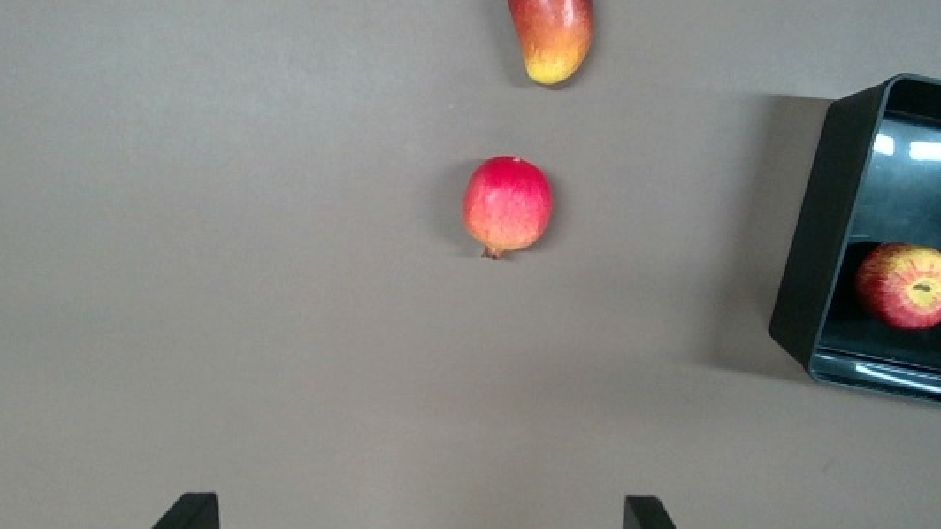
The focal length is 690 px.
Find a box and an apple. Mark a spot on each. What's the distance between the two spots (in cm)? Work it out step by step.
Box: at (821, 237), depth ~ 56.3 cm
Apple: at (910, 287), depth ~ 55.9 cm
Offset across the image ~ 8.2 cm
Depth offset = 56.3 - 55.9 = 0.4 cm
Total distance = sqrt(offset across the image**2 + depth offset**2) = sqrt(8.2**2 + 0.4**2) = 8.2 cm
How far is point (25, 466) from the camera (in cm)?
67.9
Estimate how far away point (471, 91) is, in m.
0.61
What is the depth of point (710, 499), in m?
0.67
